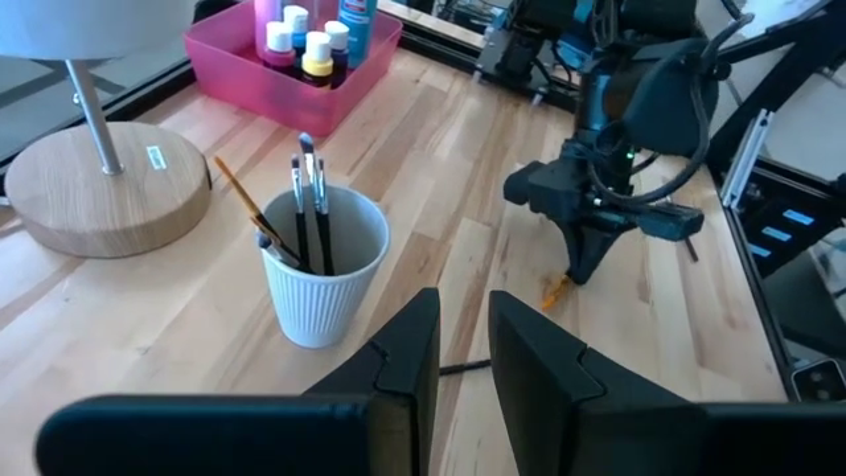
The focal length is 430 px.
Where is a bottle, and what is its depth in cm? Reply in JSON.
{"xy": [319, 52], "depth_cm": 46.6}
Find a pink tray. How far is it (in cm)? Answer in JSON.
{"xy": [235, 79], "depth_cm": 47.9}
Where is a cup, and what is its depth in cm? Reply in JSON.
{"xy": [319, 299], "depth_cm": 26.6}
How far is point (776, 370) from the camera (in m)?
0.437
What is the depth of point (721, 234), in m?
0.583
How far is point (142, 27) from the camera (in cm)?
24.0
